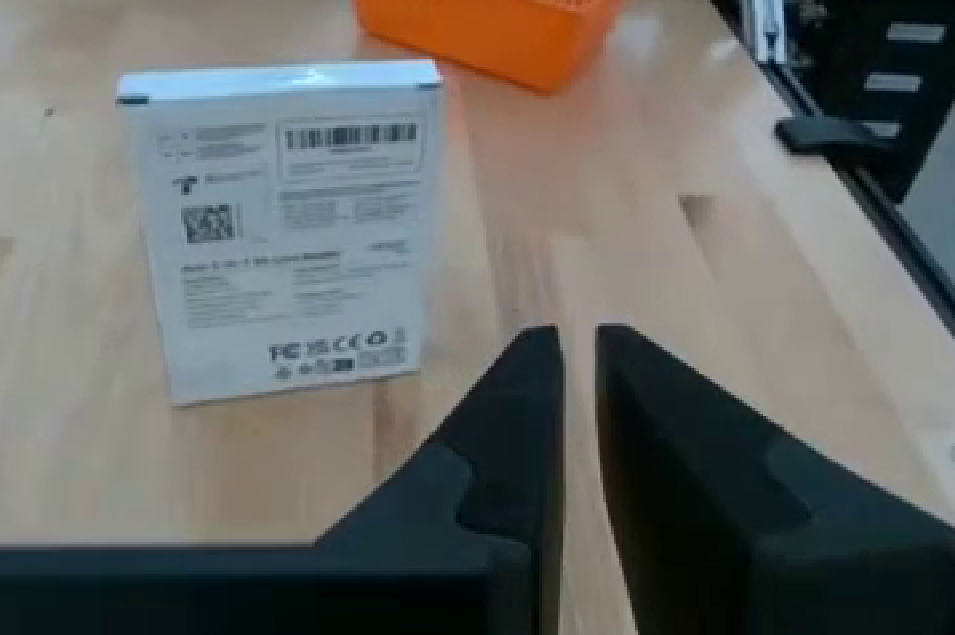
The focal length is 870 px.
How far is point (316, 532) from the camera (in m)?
0.251
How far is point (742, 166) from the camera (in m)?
0.433
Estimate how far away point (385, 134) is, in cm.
24.5
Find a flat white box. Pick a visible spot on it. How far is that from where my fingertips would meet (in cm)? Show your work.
Where the fingertips would meet: pixel (573, 353), depth ≈ 11.0 cm
Flat white box: pixel (286, 225), depth ≈ 25.3 cm
Forward = object depth - fingertip depth = 25.3 - 11.0 = 14.3 cm
Right of the fingertips ≈ -7.0 cm
Down from the fingertips ≈ -1.2 cm
Straight-line distance = √(forward² + right² + down²) = √(14.3² + (-7.0)² + (-1.2)²) = 16.0 cm
